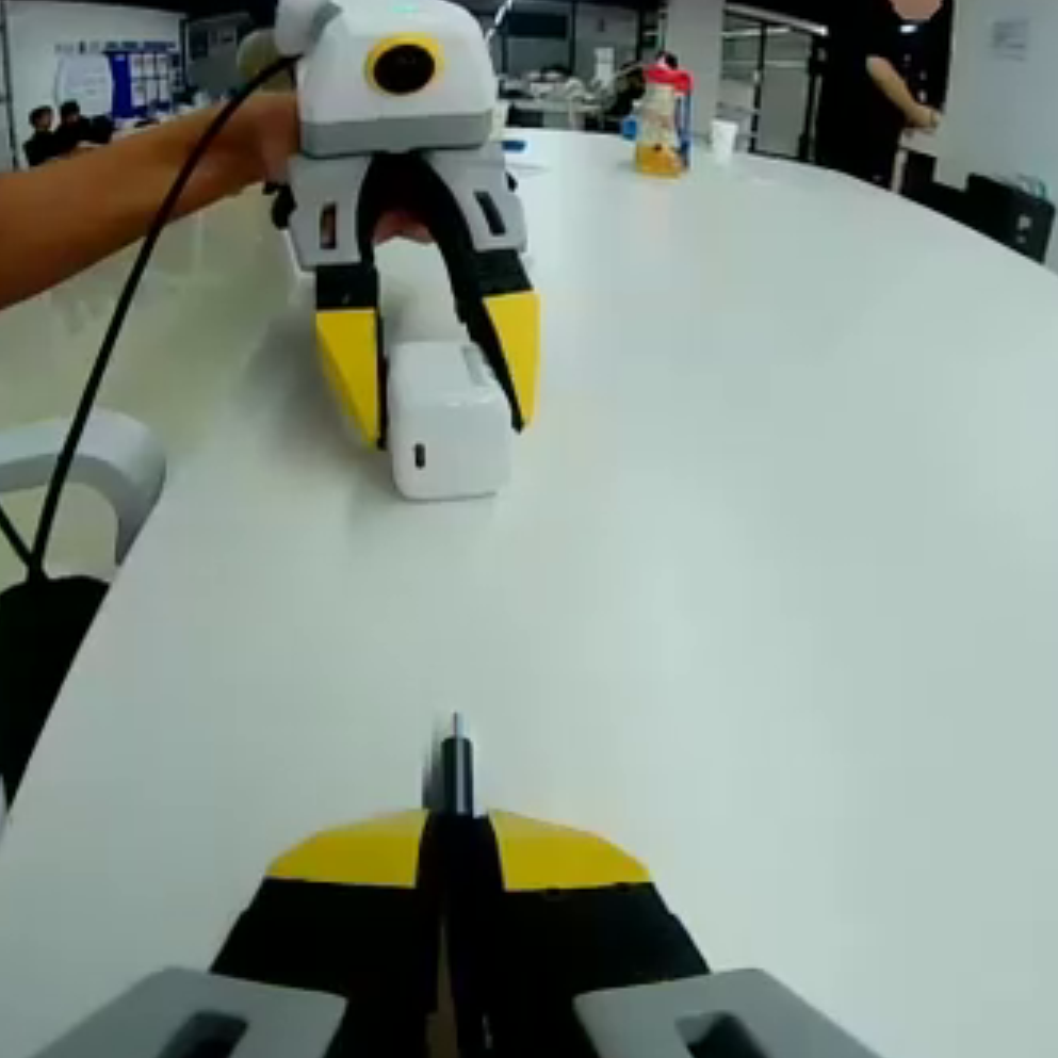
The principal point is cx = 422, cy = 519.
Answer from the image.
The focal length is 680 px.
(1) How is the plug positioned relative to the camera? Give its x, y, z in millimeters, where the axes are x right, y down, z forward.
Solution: (-2, 51, 133)
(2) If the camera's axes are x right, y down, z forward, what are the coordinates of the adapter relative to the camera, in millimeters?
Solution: (-3, -34, 201)
